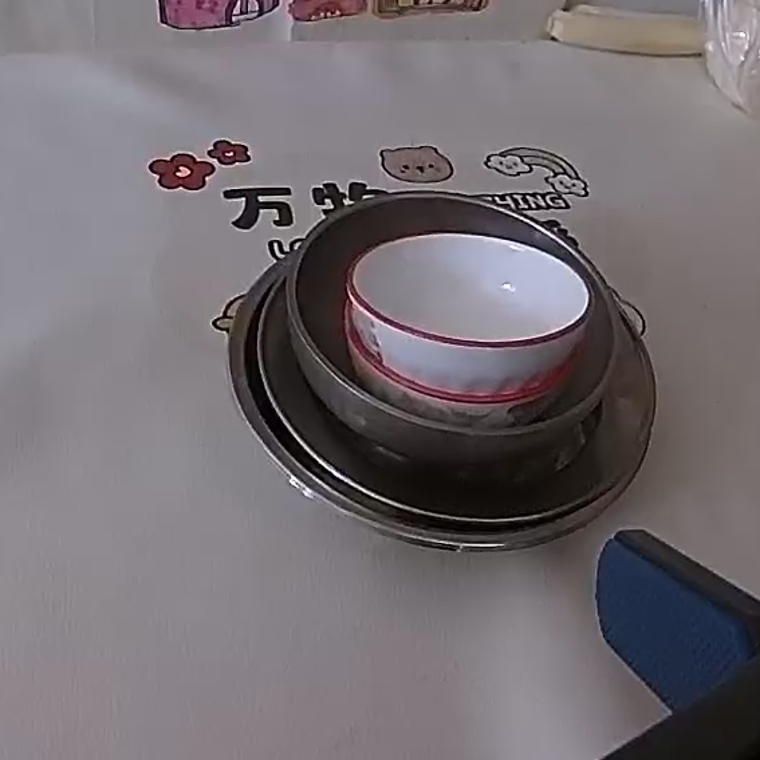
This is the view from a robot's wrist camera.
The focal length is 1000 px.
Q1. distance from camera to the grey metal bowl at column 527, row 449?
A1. 33.8 cm

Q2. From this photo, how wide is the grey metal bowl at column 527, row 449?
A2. 12.5 cm

